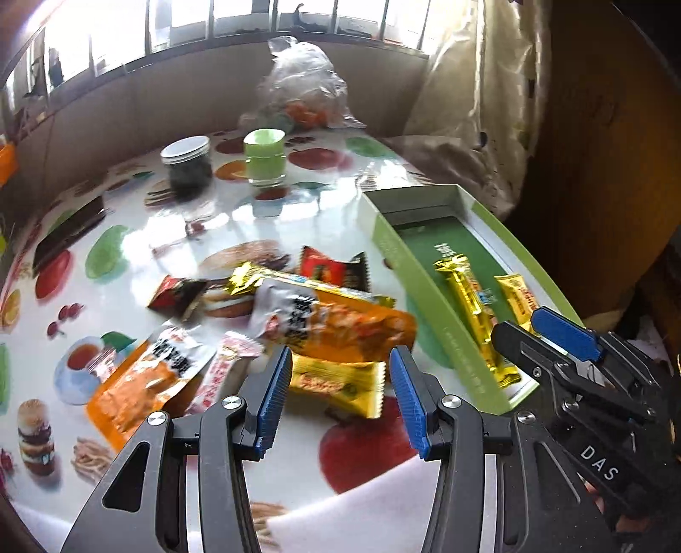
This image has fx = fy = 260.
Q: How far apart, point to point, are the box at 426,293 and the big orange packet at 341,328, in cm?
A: Straight-line distance, the box at 426,293 to the big orange packet at 341,328: 7.5cm.
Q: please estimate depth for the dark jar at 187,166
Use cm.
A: The camera sees the dark jar at 187,166 at a depth of 27.3cm.
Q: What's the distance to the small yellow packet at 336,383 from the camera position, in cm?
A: The z-distance from the camera to the small yellow packet at 336,383 is 15.7cm.
